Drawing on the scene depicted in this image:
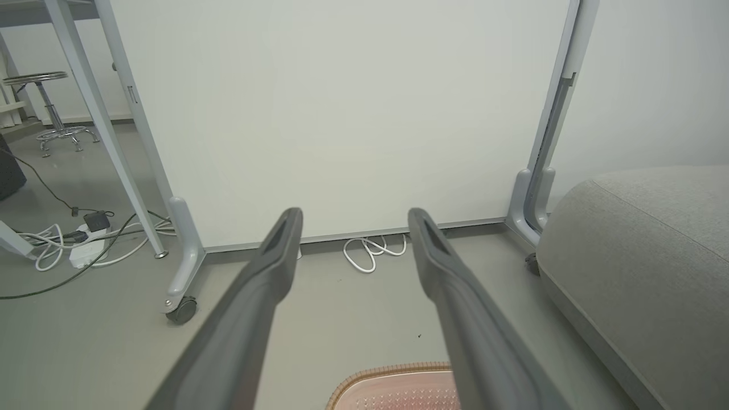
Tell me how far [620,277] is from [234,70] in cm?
80.4

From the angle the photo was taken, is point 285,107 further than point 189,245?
No

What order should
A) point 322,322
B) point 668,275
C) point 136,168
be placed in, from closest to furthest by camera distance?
point 668,275 < point 322,322 < point 136,168

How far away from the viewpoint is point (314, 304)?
0.690m

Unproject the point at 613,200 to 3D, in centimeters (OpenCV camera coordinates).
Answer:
(43.5, 0.7, 47.4)

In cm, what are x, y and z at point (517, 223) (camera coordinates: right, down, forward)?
(47.2, 8.3, 85.1)

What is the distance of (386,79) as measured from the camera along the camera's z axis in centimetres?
62.7

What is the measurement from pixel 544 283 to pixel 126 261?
1.173m

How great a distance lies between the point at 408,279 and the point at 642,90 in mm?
817

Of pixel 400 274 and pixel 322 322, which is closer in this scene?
pixel 322 322

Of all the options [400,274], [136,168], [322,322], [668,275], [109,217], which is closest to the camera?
[668,275]

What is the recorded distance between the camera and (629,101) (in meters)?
0.731

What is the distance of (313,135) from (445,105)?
328 mm

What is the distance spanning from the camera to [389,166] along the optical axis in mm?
733

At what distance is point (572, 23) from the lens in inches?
24.46

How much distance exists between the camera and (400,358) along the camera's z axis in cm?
56.8

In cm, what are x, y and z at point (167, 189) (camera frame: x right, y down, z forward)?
(-48.5, -1.8, 67.4)

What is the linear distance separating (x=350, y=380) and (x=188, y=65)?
65.0 centimetres

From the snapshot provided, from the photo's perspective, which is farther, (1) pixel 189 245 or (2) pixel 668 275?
(1) pixel 189 245

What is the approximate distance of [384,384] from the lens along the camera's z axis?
39.9 centimetres

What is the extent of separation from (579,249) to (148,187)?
5.382 ft

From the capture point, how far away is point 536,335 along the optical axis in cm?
60.3

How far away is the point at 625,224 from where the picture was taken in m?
0.439
